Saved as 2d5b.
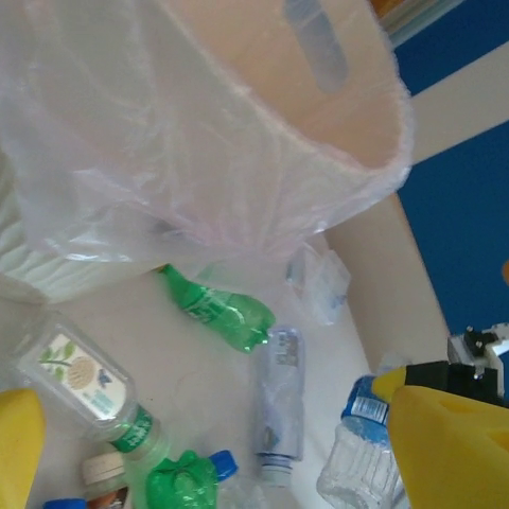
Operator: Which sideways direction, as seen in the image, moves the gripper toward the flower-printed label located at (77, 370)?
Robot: left
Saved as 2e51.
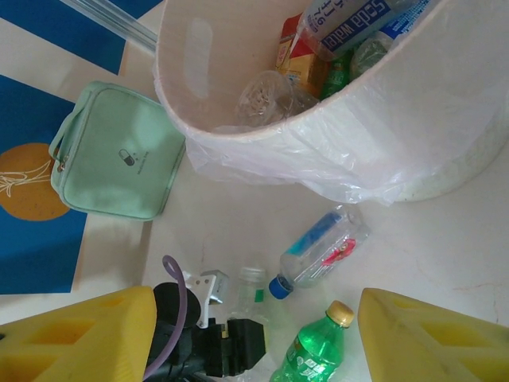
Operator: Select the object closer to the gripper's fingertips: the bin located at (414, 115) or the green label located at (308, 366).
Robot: the bin
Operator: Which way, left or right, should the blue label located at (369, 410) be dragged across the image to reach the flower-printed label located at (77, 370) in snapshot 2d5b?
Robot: left
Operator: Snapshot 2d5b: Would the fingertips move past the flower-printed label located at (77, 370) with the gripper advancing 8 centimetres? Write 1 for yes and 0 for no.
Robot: 0
